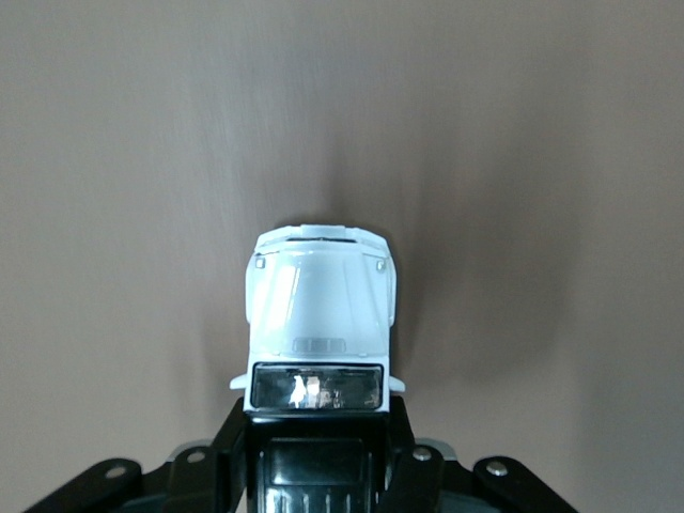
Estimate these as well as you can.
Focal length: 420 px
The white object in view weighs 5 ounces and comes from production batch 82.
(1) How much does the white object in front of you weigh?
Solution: 5 ounces
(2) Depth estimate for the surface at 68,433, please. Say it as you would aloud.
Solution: seventeen centimetres
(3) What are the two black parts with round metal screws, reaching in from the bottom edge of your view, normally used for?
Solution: They are used for grasping and holding objects.
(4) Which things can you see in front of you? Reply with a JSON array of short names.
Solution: ["toy vehicle", "gripper fingers", "plain greyish-beige surface"]
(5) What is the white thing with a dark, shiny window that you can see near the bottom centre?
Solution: A toy vehicle
